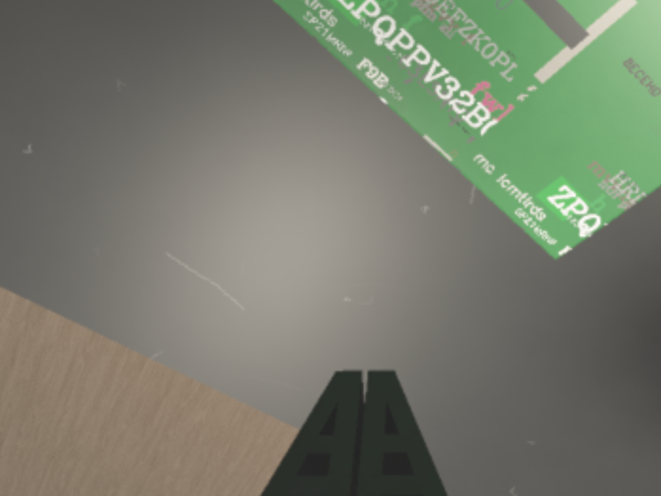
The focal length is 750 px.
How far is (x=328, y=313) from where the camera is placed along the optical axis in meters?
0.243

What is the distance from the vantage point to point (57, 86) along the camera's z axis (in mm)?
219

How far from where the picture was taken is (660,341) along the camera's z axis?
0.716 ft

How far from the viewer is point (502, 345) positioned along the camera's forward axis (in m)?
0.234

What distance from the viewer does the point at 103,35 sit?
20.6 cm

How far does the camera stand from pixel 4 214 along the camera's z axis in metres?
0.252

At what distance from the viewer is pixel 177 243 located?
9.52 inches
